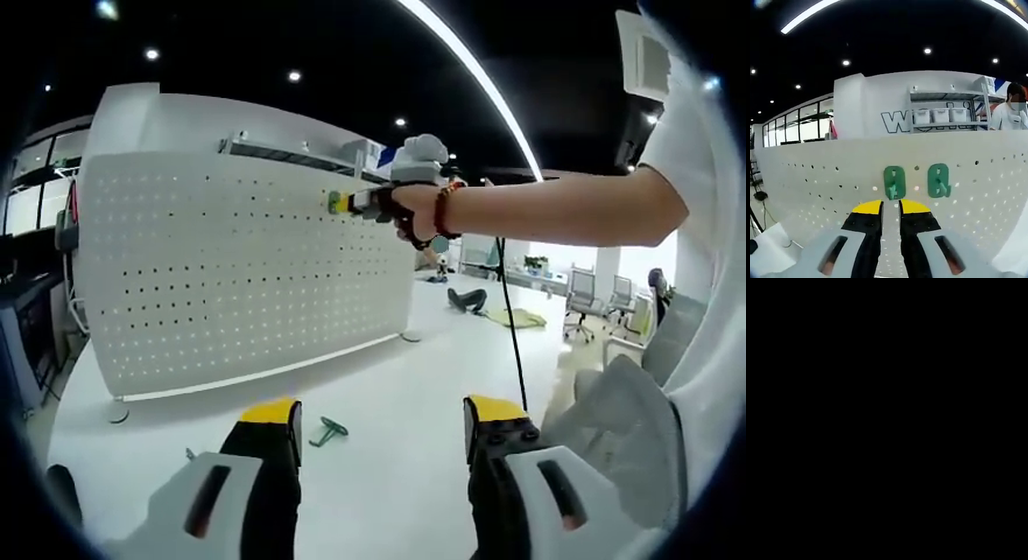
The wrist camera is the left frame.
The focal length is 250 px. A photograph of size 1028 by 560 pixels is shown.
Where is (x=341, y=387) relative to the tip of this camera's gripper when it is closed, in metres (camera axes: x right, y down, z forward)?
(-0.065, 0.128, 0.284)

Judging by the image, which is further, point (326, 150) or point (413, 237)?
point (326, 150)

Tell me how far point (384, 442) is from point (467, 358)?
34.6 centimetres

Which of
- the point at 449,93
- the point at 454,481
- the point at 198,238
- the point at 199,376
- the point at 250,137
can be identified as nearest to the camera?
the point at 454,481

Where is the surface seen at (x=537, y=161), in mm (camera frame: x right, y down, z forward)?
(3120, -2437, 3646)

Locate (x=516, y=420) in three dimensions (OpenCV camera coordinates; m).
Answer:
(0.056, 0.054, 0.078)

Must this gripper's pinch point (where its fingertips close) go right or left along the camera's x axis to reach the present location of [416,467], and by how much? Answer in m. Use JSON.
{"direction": "right", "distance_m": 0.049}

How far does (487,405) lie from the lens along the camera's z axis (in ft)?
0.303

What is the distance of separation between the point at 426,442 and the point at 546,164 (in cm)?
536.9

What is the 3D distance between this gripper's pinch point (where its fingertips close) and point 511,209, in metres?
0.196

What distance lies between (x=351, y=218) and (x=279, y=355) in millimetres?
296

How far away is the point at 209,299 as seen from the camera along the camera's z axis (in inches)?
12.18

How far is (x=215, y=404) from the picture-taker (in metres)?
0.290

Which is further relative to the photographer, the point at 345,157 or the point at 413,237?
the point at 345,157

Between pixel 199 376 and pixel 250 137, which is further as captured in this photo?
pixel 250 137

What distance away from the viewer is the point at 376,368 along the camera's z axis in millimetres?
485

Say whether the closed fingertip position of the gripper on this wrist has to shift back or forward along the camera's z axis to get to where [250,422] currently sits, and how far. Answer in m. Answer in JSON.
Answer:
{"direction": "back", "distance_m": 0.044}

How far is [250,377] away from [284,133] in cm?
306.6

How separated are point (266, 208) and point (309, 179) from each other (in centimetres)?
9.4

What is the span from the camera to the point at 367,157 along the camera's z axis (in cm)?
282.0

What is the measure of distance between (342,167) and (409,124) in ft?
5.352

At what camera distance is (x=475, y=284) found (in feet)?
5.455

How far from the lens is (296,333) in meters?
0.437

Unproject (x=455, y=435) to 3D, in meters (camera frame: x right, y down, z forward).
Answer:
(0.112, 0.217, 0.297)

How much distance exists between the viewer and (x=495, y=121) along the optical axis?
283.1 centimetres

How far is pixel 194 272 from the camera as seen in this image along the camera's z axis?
0.284 metres

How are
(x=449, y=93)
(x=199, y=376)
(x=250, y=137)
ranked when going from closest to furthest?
(x=199, y=376) < (x=250, y=137) < (x=449, y=93)
